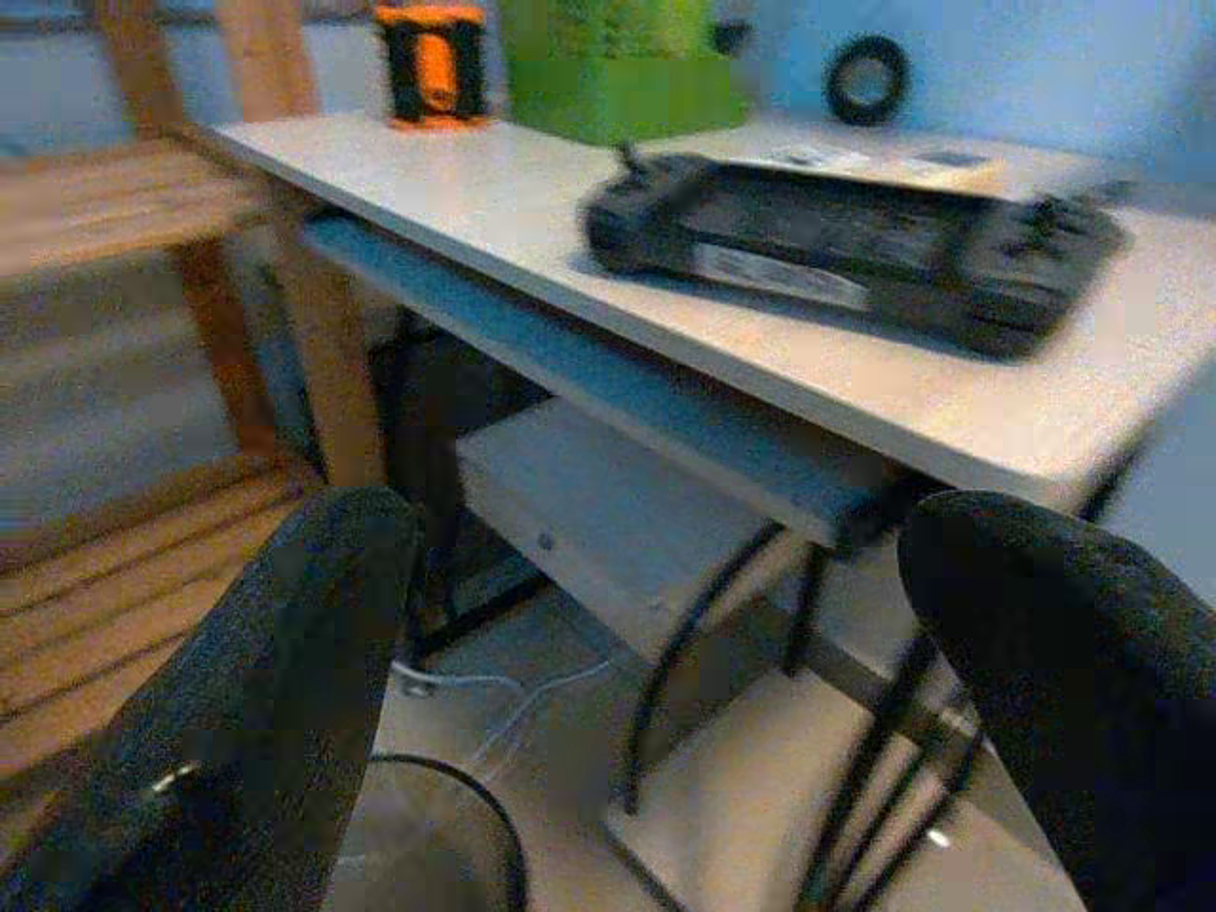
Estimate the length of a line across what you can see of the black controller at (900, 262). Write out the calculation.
Real size ≈ 19.2 cm
Opposite edges: (584, 225), (1088, 284)
Size in the image = sqrt((1088 - 584)^2 + (284 - 225)^2) = 507 px
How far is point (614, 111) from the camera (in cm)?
57.0
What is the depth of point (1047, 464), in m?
0.22
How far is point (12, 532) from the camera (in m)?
1.06
